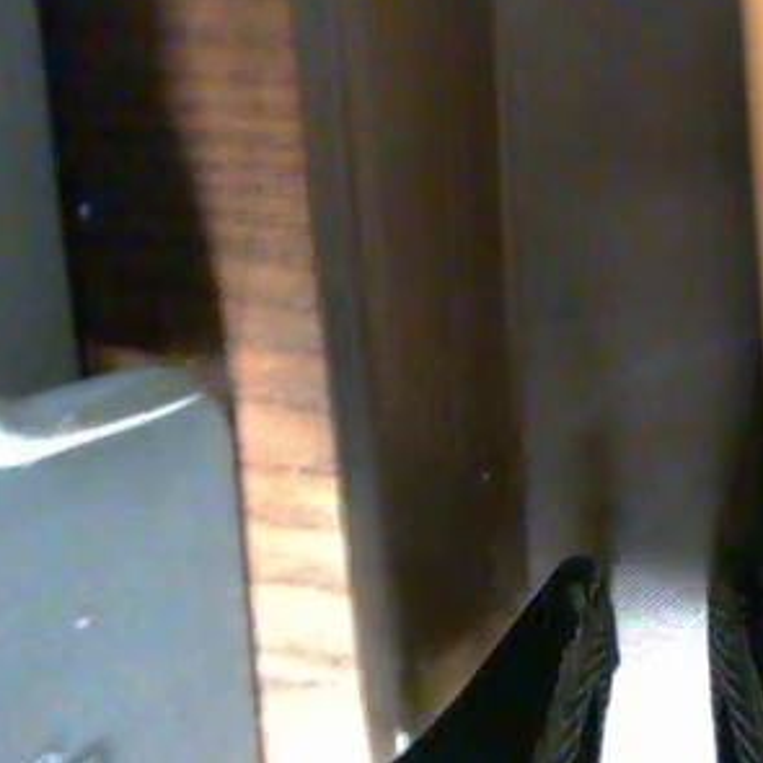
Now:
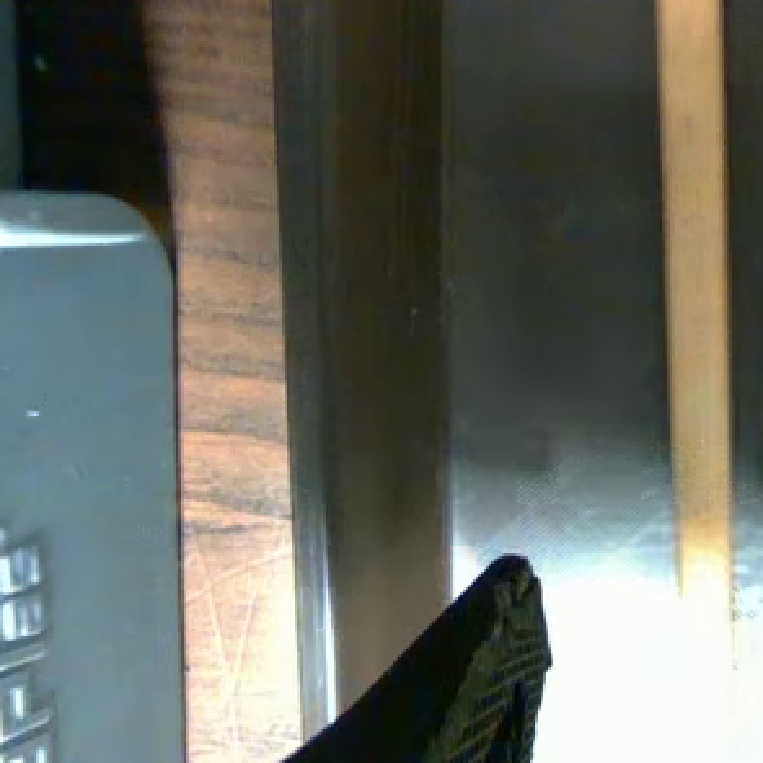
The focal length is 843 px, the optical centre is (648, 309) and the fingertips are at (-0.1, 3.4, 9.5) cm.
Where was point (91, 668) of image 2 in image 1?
out of view
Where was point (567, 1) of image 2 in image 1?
[646, 127]
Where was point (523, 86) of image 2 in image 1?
[598, 222]
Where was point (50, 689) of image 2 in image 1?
out of view
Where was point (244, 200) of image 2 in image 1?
[299, 346]
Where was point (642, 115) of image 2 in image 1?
[739, 255]
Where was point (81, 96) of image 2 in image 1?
[128, 244]
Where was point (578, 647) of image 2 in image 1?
out of view
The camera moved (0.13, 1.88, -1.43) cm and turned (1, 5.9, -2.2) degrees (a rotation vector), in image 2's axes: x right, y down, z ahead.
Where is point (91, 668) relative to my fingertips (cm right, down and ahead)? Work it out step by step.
In image 1: out of view, so can't triangulate
Depth: about 10.3 cm
Right of the camera = (x - centre x) * depth / focal length = (91 - 648) * 10.3 / 843 = -6.8 cm
Down from the camera = (y - centre y) * depth / focal length = (668 - 309) * 10.3 / 843 = 4.4 cm
Offset = (right, down, depth) - fingertips = (-6.8, 4.4, 10.3) - (-0.1, 3.4, 9.5) = (-6.7, 1.0, 0.8) cm
Between the fingers? no
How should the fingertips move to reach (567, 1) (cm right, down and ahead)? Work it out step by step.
In image 1: (646, 127)
Lens distortion: small
Corrected for the turn = (646, 127) rotated by (-1, -5.9, 2.2) degrees = (566, 140)
Disparity in y = 140 - 1 = 139 px
Pixels from centre = 140 - 309 = -169 px
Depth = (focal length * move down - pixels from centre * move ahead) / disparity = (843 * 1.88 - (-169) * (-1.43)) / 139 = (1584.84 - 241.67) / 139 = 1343.17 / 139 = 9.7 cm
Right of the camera = (x - centre x) * depth / focal length = (567 - 648) * 9.7 / 843 = -0.9 cm
Down from the camera = (y - centre y) * depth / focal length = (1 - 309) * 9.7 / 843 = -3.5 cm
Offset = (right, down, depth) - fingertips = (-0.9, -3.5, 9.7) - (-0.1, 3.4, 9.5) = (-0.8, -6.9, 0.2) cm
Between the fingers? no
